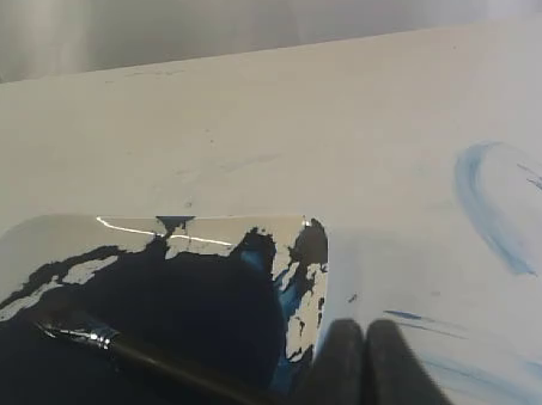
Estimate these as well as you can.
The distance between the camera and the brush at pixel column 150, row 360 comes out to 31.2 centimeters.
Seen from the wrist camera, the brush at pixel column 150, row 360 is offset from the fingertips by 10.6 centimeters to the left.
